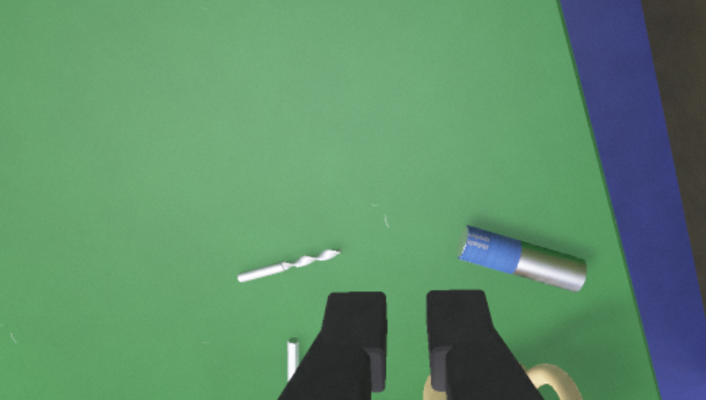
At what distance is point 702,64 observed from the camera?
834 mm

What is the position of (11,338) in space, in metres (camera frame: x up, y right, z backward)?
(-0.085, -0.210, -0.357)

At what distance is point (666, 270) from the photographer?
1254 millimetres

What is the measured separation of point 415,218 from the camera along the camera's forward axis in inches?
11.28

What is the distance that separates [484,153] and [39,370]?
0.312 m

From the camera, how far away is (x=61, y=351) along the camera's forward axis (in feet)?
1.171

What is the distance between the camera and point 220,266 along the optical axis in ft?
1.033

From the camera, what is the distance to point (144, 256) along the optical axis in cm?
31.8

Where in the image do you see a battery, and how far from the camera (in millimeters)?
[522, 259], 270 millimeters

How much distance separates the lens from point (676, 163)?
1120 mm

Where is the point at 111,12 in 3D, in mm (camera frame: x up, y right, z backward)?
(89, -114, -259)

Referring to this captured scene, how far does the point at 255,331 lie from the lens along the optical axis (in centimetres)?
33.2
